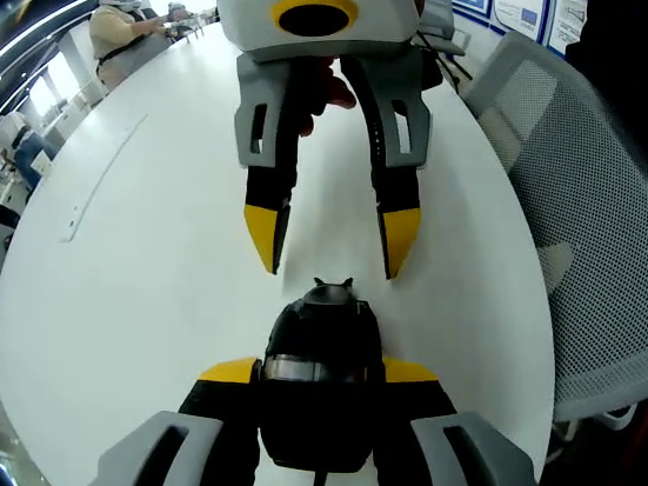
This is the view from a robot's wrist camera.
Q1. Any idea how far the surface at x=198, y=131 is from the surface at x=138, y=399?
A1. 338 millimetres.

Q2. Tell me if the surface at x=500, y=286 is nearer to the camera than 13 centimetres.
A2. No.

